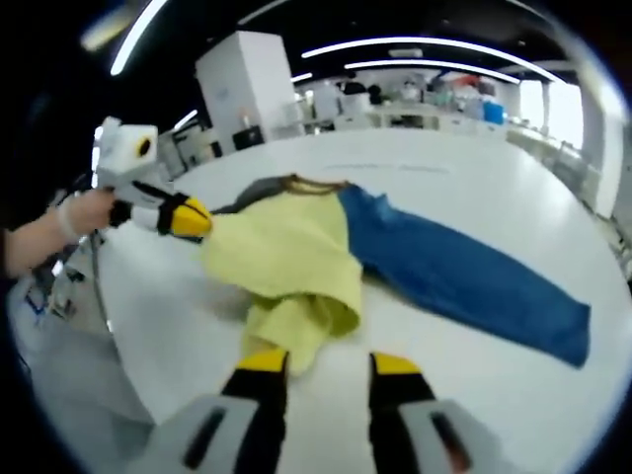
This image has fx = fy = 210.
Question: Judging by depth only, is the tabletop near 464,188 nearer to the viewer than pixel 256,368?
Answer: no

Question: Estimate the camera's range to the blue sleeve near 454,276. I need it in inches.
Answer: 7.0

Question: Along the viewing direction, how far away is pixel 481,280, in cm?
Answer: 16.4

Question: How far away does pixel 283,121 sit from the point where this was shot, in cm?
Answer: 244.8

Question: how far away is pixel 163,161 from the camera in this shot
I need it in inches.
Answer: 154.6

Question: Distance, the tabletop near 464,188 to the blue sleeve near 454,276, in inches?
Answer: 9.2

